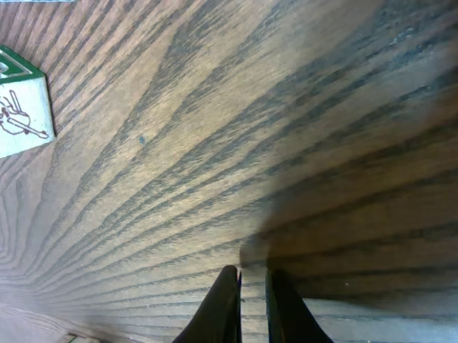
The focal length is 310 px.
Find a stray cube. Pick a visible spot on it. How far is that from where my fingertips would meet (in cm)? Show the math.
Where the fingertips would meet: at (261, 283), depth ≈ 9.5 cm
Stray cube: at (5, 108), depth ≈ 11.0 cm
Ahead = object depth - fingertip depth = 11.0 - 9.5 = 1.5 cm
Right of the fingertips ≈ -9.2 cm
Down from the fingertips ≈ -5.7 cm
Total distance = √(ahead² + right² + down²) = √(1.5² + (-9.2)² + (-5.7)²) = 10.9 cm
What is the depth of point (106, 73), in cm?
9.8
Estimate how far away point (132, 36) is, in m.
0.09
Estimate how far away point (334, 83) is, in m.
0.06
